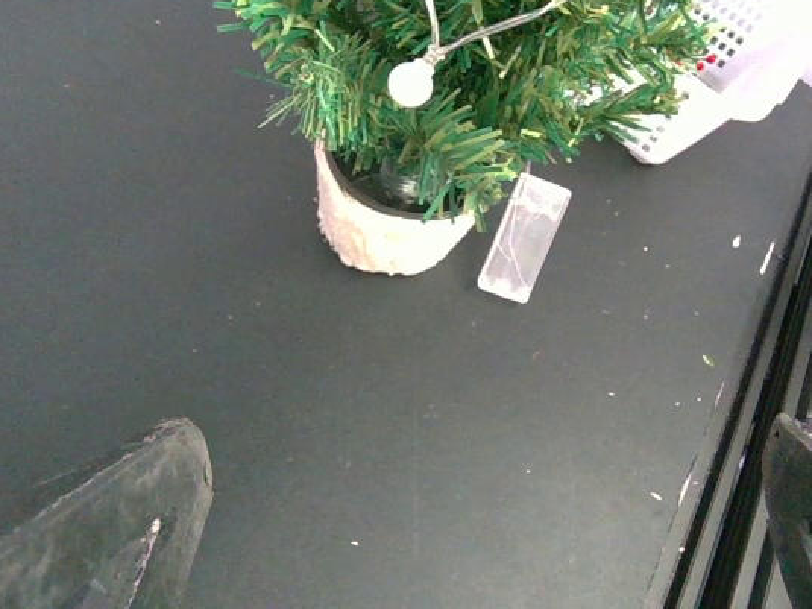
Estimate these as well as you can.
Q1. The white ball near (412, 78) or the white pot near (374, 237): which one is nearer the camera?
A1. The closer one is the white ball.

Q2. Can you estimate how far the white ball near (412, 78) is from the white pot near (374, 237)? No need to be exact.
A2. Approximately 13cm.

